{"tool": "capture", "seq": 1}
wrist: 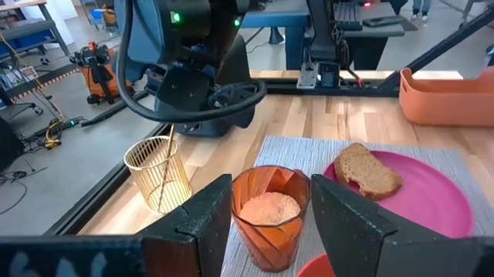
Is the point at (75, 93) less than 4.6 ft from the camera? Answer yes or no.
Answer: no
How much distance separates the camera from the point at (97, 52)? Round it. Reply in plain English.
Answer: From where the picture was taken, the point at (97, 52) is about 8 ft away.
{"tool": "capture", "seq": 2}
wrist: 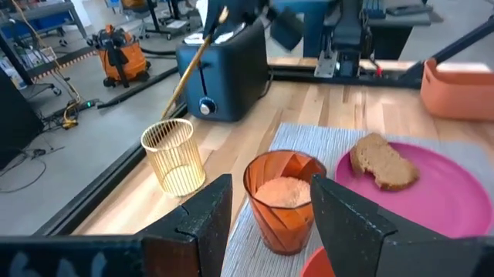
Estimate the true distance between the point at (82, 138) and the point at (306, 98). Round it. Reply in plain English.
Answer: A string stretched from the point at (82, 138) to the point at (306, 98) would measure 7 ft.
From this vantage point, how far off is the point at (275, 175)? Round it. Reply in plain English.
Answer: The distance from the camera to the point at (275, 175) is 1 ft.
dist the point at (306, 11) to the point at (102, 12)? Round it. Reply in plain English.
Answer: Measured point to point, the point at (306, 11) and the point at (102, 12) are 16 ft apart.
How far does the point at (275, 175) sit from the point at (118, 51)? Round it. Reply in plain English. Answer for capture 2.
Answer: The point at (118, 51) and the point at (275, 175) sit about 9 ft from each other.
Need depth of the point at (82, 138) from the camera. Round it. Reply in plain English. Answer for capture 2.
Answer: The point at (82, 138) is at a depth of 7 ft.
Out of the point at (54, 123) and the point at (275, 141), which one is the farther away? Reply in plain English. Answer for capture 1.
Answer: Between the point at (54, 123) and the point at (275, 141), the more distant from the lens is the point at (54, 123).
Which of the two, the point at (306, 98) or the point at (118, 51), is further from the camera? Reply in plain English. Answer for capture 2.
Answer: Between the point at (306, 98) and the point at (118, 51), the more distant from the lens is the point at (118, 51).
